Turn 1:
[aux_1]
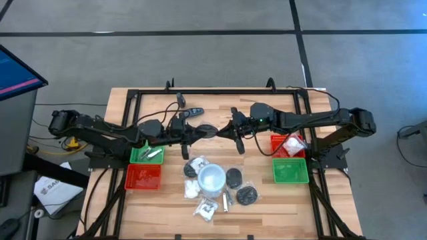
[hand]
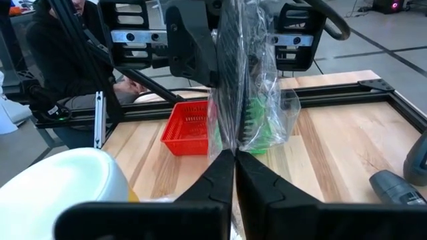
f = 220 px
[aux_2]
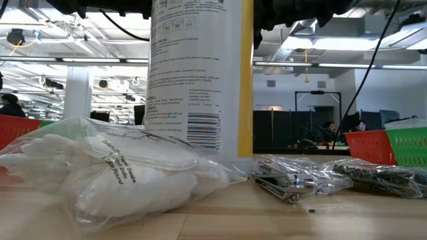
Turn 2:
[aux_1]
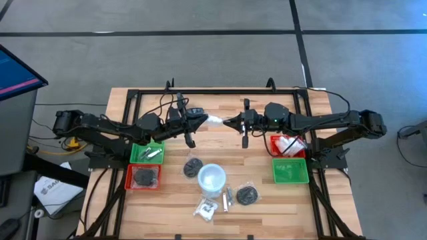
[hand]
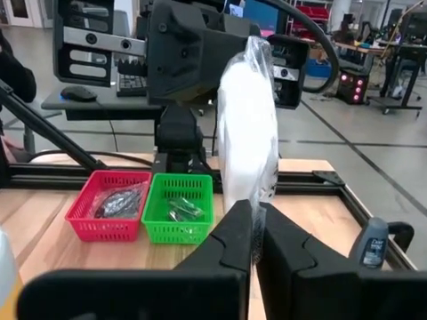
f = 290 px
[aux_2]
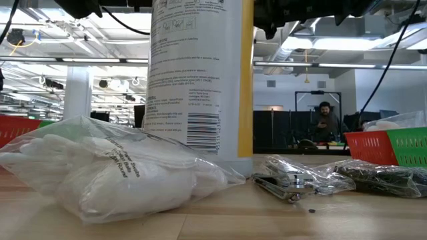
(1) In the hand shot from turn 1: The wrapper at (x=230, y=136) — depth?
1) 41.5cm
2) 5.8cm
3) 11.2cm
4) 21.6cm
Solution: 3
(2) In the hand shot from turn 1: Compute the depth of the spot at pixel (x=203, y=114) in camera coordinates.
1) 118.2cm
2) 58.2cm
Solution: 2
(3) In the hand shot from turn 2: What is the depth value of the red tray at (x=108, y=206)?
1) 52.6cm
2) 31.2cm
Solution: 1
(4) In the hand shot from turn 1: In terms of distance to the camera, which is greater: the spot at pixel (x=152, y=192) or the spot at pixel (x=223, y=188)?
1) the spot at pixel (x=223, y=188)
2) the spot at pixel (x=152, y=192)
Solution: 2
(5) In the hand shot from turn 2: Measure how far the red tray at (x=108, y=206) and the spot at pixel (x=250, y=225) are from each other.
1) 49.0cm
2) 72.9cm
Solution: 1
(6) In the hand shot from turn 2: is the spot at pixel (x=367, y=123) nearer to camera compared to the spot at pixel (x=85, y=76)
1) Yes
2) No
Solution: 2
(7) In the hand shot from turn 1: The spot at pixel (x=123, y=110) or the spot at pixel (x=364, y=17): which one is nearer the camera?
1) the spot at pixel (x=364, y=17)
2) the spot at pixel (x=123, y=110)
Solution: 2
